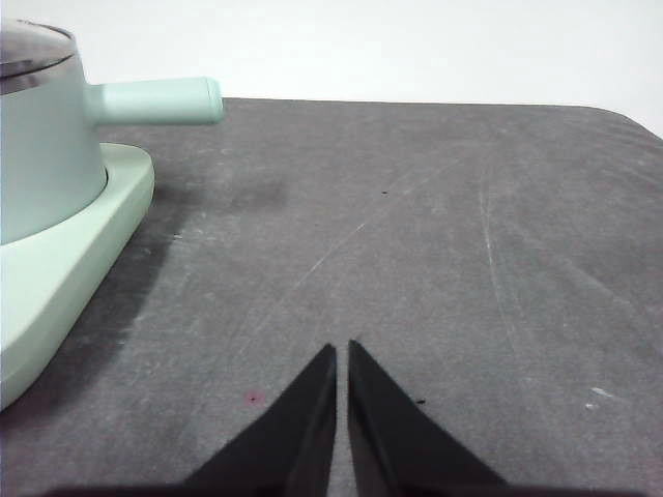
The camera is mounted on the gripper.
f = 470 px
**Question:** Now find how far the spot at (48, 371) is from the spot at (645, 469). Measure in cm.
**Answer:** Around 31.2 cm, point to point.

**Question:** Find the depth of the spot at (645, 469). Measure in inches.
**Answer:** It's 8.8 in away.

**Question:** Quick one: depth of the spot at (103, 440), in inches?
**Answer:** I'd estimate 8.9 in.

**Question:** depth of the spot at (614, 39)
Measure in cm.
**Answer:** Roughly 64.0 cm from the viewpoint.

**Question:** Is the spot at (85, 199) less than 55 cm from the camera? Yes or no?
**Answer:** Yes

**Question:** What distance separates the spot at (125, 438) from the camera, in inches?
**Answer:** That's 9.0 in.

